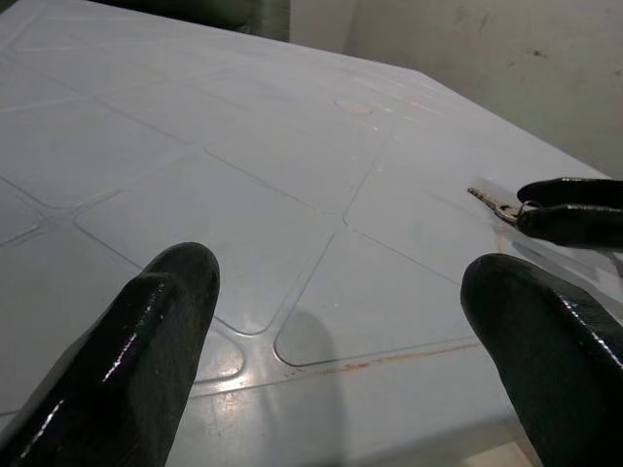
**Question:** How far from the camera would you say the keys is, in centimeters? Answer in a sentence.
**Answer:** Its depth is about 33.3 cm.

